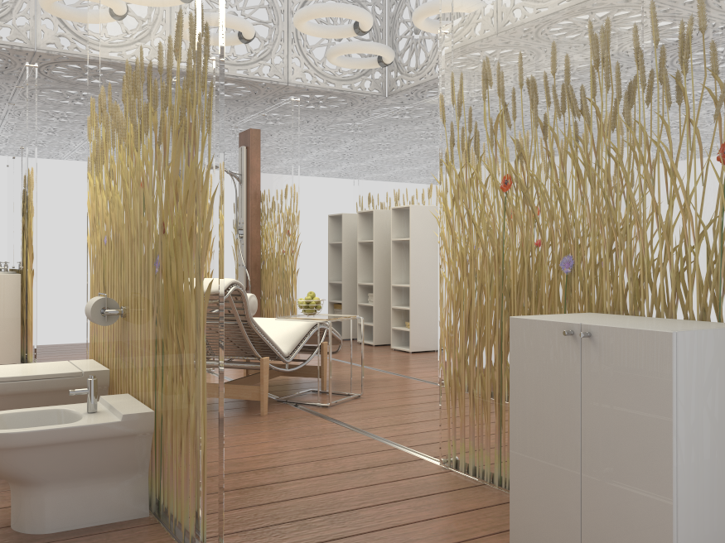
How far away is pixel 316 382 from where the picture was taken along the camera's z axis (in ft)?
18.2

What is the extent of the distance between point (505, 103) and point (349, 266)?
5760 mm

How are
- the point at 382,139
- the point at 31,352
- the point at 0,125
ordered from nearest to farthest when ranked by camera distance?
the point at 31,352, the point at 382,139, the point at 0,125

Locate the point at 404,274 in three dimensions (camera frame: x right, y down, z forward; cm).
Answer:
(44, 3, 765)

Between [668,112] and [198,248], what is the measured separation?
1467mm

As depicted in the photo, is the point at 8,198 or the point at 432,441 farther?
the point at 8,198

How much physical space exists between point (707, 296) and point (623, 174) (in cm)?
48

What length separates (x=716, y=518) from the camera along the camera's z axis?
1.87 metres

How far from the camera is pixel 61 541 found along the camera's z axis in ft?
7.78

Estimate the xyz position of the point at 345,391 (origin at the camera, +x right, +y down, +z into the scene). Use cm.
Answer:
(-12, 84, 515)

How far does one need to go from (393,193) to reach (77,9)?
12.0ft

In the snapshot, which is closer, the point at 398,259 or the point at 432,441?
the point at 432,441

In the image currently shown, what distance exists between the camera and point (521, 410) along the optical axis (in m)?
2.25

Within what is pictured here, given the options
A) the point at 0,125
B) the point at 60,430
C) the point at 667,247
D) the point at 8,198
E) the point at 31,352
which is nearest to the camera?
the point at 667,247

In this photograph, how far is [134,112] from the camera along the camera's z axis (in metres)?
2.82

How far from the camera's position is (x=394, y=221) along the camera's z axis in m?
7.58

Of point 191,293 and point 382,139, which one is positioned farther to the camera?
point 382,139

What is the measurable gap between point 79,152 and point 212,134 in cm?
1137

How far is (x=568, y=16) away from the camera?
2.55m

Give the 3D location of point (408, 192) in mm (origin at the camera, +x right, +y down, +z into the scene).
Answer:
(501, -855, 7922)

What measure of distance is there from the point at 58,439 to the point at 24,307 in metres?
4.38

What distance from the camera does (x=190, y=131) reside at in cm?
220

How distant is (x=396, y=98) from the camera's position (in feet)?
27.7
